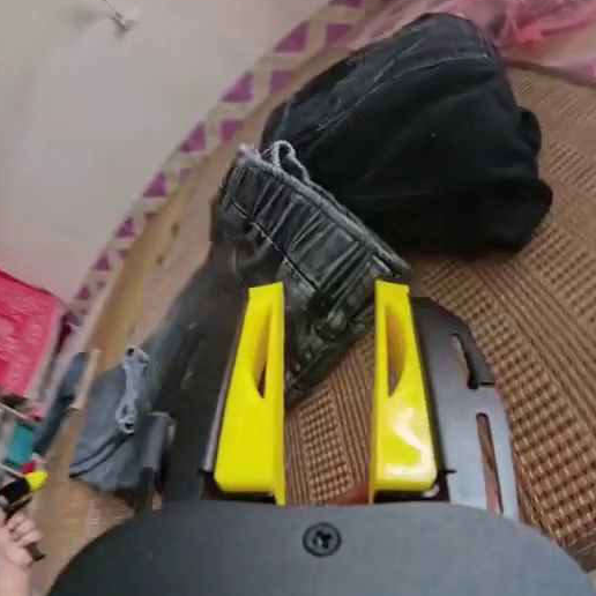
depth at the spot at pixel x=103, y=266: 2.2 m
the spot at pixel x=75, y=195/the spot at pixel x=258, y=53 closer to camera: The spot at pixel x=258, y=53
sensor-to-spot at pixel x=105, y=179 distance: 1.8 m
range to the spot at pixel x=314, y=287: 0.3 m
